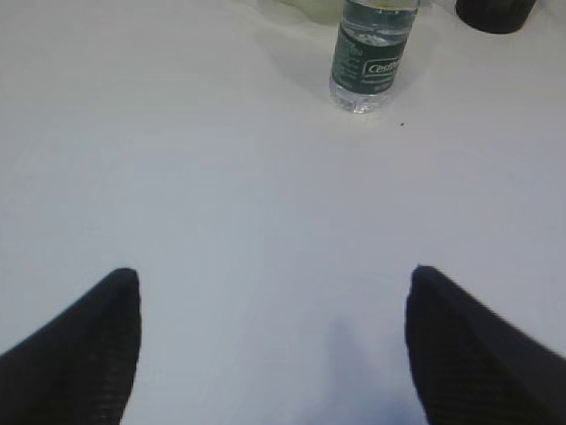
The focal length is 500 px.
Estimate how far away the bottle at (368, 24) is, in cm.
40.6
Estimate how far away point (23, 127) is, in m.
0.45
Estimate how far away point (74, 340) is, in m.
0.09
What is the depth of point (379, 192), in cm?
41.9
